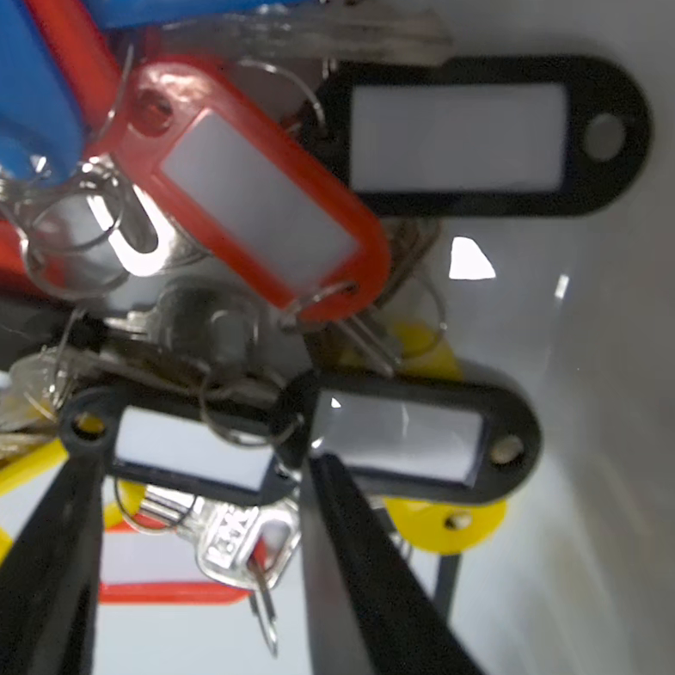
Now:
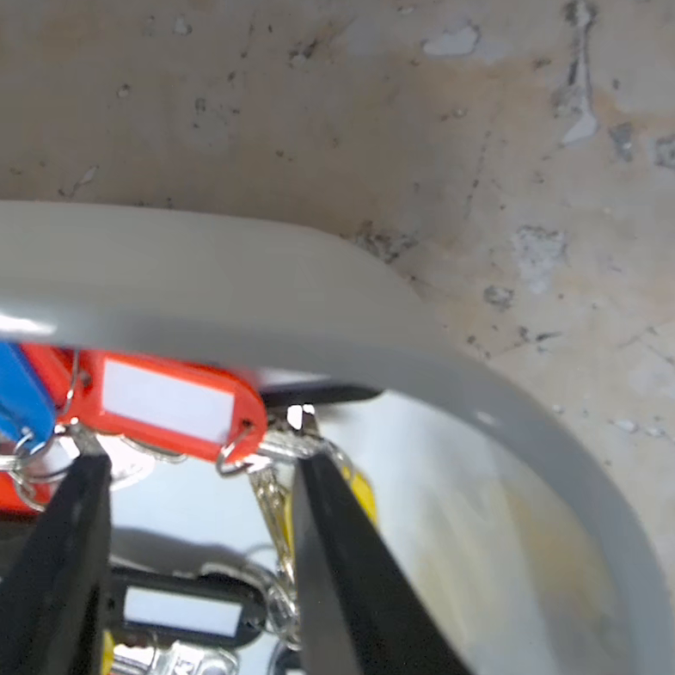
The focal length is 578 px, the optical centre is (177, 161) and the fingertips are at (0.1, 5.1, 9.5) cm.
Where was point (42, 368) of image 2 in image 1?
[70, 55]
